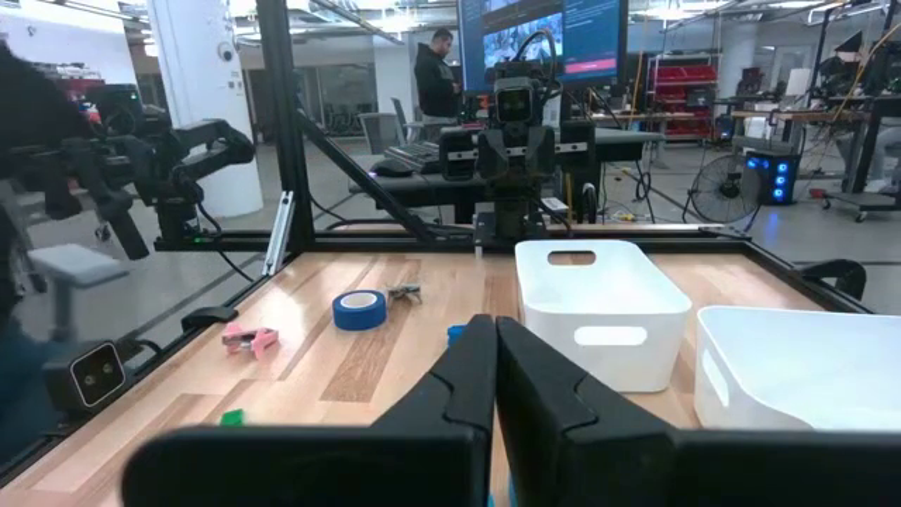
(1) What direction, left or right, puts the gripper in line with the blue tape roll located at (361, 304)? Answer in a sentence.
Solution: To grasp the blue tape roll located at (361, 304), the jaws have to slide left.
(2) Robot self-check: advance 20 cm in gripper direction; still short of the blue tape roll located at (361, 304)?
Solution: Yep
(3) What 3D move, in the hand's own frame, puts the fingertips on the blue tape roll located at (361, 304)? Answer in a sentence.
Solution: In the end effector's own frame, reaching the blue tape roll located at (361, 304) takes a move of 11.7 cm to the left, 18.1 cm down and 38.3 cm forward.
